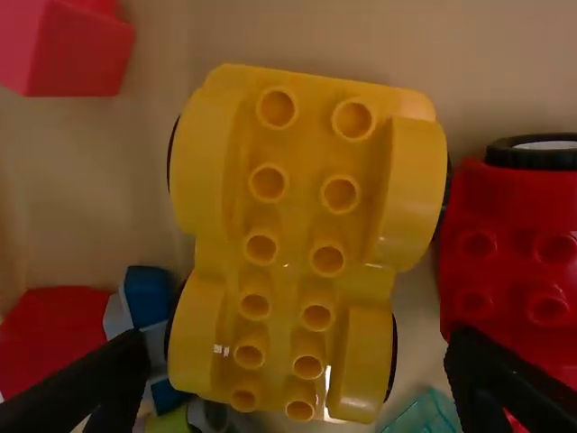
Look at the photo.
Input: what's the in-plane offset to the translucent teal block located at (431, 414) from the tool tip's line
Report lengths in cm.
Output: The alignment correction needed for the translucent teal block located at (431, 414) in the gripper frame is 4.6 cm right and 4.0 cm down.
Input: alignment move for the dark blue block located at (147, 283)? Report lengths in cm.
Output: To aim the arm at the dark blue block located at (147, 283), jog it 4.6 cm left and 0.8 cm up.
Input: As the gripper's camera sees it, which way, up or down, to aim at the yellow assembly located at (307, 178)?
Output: In the camera picture, the jaws need to travel toward the yellow assembly by going up.
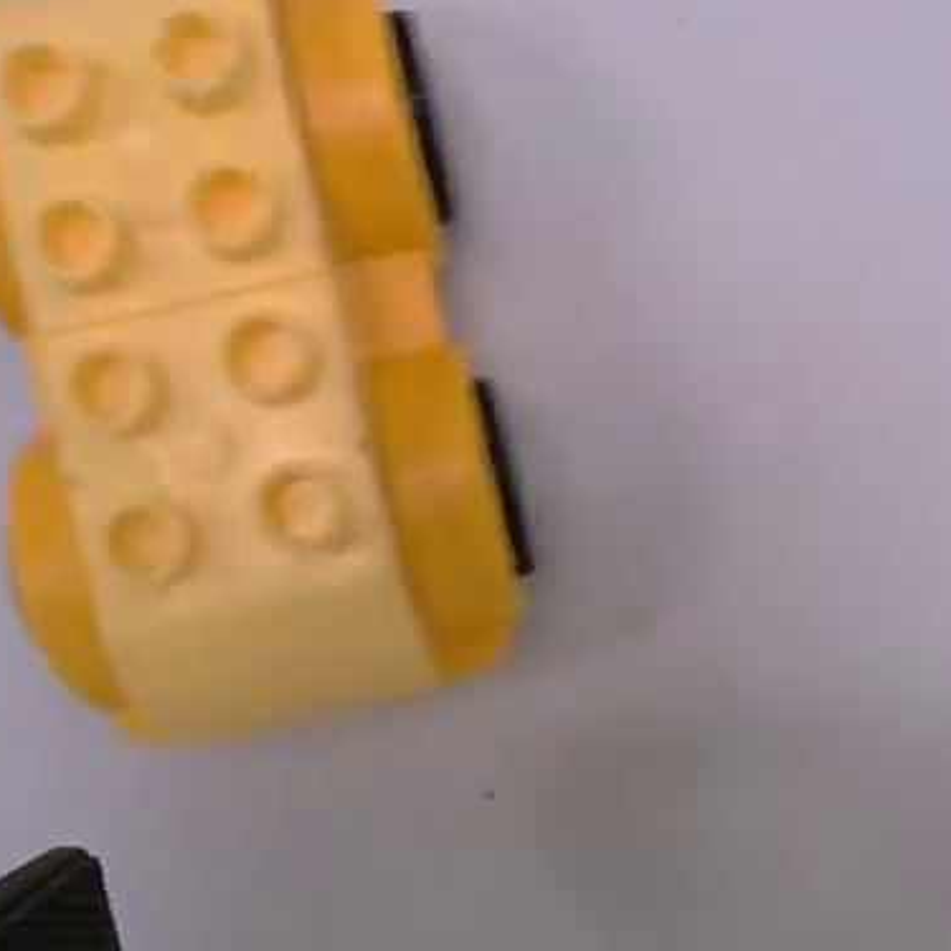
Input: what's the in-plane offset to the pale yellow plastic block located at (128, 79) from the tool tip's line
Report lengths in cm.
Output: The alignment correction needed for the pale yellow plastic block located at (128, 79) in the gripper frame is 4.8 cm left and 7.1 cm up.
